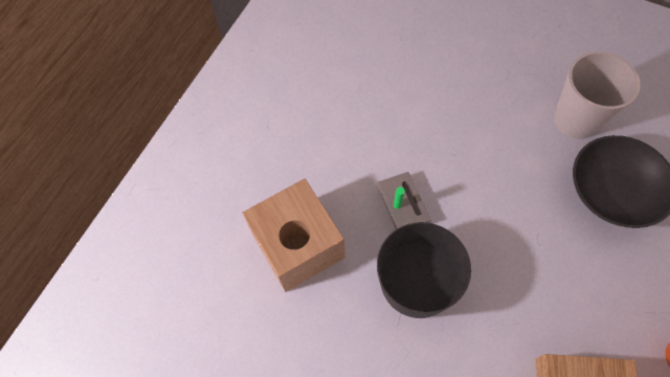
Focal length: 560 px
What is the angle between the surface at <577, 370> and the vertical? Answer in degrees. 90 degrees.
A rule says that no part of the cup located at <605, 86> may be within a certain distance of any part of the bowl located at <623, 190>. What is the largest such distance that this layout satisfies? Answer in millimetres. 11 mm.
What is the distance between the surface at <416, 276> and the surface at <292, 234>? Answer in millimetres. 132 mm.
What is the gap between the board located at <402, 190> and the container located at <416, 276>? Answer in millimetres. 12 mm.
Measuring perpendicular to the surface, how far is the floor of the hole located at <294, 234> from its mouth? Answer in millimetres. 47 mm.
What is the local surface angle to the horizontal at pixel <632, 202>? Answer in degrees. 1 degree.
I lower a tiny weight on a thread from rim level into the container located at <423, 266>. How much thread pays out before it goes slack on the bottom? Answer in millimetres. 44 mm.
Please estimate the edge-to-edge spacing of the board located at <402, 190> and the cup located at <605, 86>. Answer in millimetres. 181 mm.
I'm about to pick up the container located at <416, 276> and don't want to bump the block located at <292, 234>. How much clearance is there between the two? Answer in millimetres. 34 mm.
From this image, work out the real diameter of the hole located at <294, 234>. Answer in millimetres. 30 mm.
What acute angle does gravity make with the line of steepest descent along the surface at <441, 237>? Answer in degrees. 6 degrees.
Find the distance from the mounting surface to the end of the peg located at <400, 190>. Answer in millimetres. 37 mm.
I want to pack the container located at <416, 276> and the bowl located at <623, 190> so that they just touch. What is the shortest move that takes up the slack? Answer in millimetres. 143 mm.
